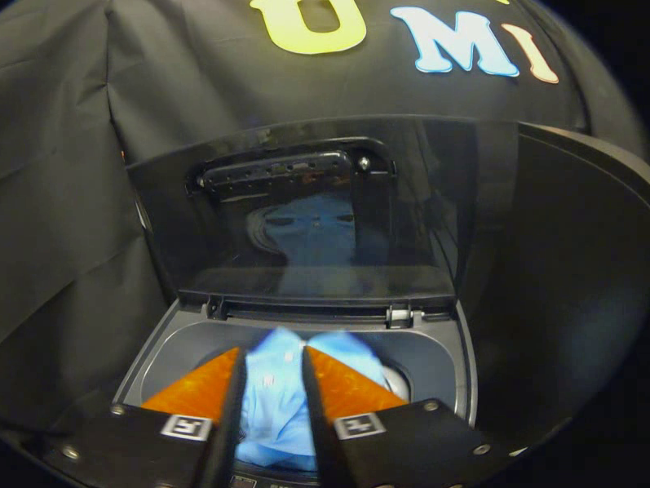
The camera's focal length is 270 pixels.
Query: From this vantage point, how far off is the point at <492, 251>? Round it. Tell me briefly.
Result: The point at <492, 251> sits 79cm from the camera.
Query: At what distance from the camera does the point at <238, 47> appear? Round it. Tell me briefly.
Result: The range from the camera to the point at <238, 47> is 49cm.
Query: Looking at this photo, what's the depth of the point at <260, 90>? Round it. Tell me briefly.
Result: The point at <260, 90> has a depth from the camera of 57cm.
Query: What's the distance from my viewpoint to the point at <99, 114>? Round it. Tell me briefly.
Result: The camera sees the point at <99, 114> at a depth of 41cm.
